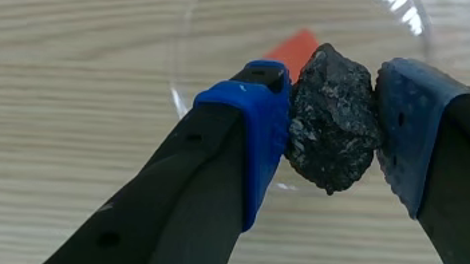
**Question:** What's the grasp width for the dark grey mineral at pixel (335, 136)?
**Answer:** 2.7 centimetres

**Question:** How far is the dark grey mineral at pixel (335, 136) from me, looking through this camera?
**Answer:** 13.6 centimetres

